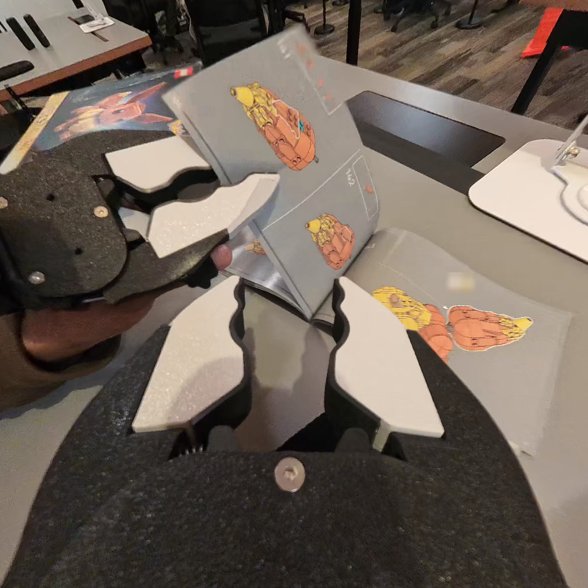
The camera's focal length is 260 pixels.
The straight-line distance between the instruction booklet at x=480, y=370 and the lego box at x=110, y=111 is 54.8 centimeters.
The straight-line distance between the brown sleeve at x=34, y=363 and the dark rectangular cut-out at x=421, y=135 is 49.7 centimeters.
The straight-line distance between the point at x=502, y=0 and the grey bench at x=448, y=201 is 458.9 centimeters.
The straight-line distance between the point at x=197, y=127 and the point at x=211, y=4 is 218.0 centimeters.
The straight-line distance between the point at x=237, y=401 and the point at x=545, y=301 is 28.8 centimeters.
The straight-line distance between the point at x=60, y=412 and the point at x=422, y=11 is 472.9 centimeters.
